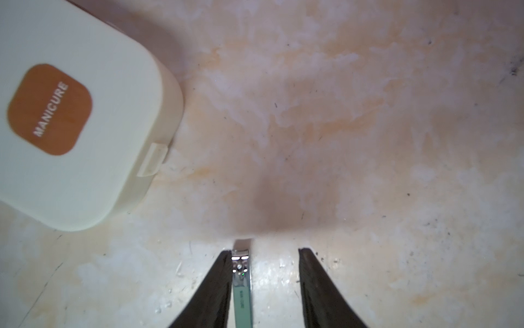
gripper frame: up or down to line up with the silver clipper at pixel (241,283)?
down
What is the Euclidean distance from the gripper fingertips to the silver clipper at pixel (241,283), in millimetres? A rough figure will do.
51 mm
